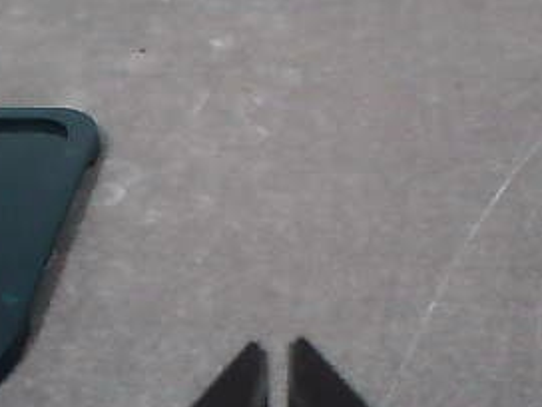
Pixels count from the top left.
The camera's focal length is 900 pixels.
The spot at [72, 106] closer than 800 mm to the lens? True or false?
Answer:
true
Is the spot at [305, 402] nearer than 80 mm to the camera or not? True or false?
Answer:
false
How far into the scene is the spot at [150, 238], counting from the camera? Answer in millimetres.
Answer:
approx. 332 mm
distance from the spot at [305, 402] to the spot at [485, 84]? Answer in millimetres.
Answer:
approx. 340 mm
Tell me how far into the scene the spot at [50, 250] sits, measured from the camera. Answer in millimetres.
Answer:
approx. 321 mm
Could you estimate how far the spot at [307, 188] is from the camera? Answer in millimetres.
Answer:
approx. 354 mm
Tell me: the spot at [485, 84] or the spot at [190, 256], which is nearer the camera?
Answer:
the spot at [190, 256]
